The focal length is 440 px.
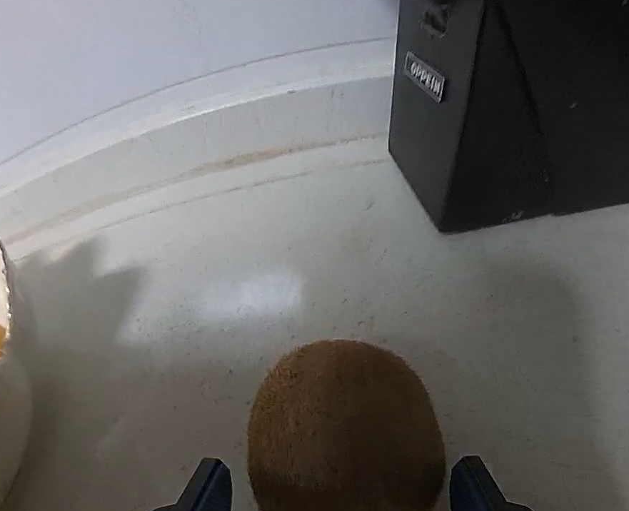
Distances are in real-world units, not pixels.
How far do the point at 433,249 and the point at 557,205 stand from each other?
0.069m

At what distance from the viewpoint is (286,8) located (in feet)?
0.757

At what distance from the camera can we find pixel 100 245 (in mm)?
262

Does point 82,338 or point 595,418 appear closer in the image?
point 595,418

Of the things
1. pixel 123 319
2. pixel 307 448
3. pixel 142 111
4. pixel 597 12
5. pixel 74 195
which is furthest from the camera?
pixel 74 195

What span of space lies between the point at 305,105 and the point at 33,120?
19.2 centimetres

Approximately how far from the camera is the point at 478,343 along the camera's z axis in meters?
0.161

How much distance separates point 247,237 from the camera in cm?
23.2

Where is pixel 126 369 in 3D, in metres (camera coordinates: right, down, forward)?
(-0.088, 0.049, 0.187)

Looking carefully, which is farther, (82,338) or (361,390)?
(82,338)

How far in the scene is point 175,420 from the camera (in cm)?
16.3

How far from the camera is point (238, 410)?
161 millimetres

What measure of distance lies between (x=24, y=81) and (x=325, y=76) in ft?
0.659

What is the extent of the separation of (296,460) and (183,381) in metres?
0.094

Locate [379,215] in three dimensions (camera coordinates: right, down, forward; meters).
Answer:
(0.033, -0.021, 0.224)

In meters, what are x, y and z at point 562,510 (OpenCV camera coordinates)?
(0.082, 0.079, 0.109)

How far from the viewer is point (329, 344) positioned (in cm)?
12.2

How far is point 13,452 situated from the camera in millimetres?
133

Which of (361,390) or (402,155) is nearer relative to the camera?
(361,390)

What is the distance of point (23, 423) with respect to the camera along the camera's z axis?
0.466 ft

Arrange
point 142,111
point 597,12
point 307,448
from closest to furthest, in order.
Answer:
1. point 307,448
2. point 597,12
3. point 142,111

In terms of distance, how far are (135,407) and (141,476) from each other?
0.106 ft

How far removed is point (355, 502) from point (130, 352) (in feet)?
0.468
